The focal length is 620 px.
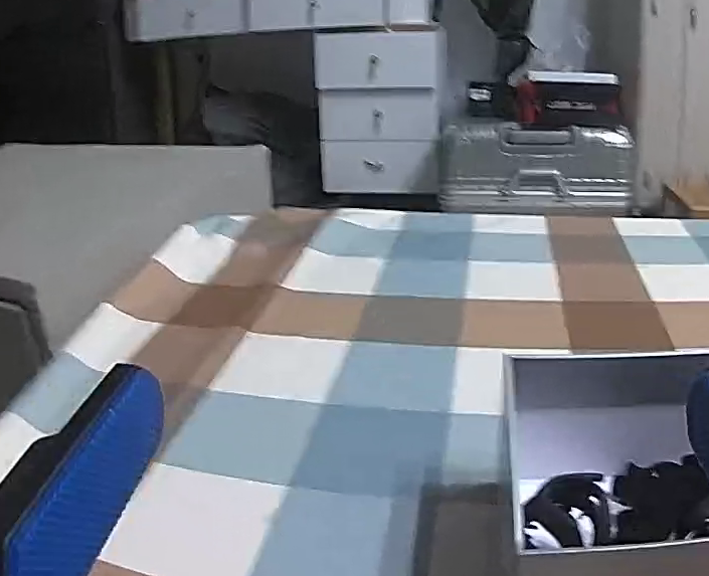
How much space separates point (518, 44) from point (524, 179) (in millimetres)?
620

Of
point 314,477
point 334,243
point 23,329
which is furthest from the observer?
point 334,243

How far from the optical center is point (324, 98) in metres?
1.70

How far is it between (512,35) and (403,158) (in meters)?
0.54

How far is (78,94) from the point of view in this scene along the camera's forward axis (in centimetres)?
182.3

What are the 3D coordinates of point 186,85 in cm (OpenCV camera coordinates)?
(-60.8, -69.4, 205.6)

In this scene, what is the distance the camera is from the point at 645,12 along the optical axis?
1.36 metres

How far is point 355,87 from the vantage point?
1.66 metres

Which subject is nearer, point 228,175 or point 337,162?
point 228,175

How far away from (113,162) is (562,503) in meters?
0.58

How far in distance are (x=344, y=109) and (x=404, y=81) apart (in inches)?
7.47

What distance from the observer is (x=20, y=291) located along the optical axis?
35.1 cm

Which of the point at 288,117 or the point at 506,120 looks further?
the point at 288,117

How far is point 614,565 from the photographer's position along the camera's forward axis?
5.48 inches

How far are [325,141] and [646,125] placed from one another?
907mm

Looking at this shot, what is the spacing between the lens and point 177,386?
0.33 meters

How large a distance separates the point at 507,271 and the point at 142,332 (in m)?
0.26

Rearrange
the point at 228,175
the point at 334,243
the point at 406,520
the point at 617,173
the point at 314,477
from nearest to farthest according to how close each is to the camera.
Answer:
the point at 406,520 → the point at 314,477 → the point at 334,243 → the point at 228,175 → the point at 617,173

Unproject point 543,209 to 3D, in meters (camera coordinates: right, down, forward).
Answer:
(0.453, -0.183, 1.430)

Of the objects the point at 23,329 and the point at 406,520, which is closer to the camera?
the point at 406,520

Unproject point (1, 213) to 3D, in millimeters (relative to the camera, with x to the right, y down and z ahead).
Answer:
(-311, -53, 478)

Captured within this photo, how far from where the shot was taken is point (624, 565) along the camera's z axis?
13.9 centimetres

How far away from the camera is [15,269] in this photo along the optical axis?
1.195ft
